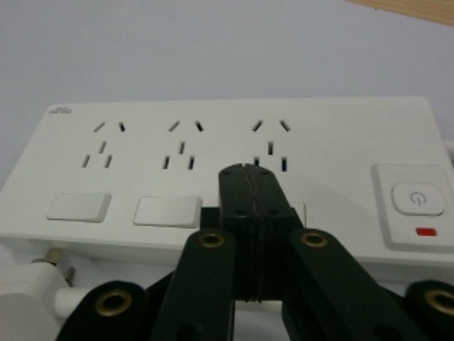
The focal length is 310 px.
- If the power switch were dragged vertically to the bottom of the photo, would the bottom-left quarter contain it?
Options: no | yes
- no
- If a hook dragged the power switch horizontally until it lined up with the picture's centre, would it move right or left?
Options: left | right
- left
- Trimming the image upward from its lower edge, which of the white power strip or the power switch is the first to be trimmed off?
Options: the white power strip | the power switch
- the power switch
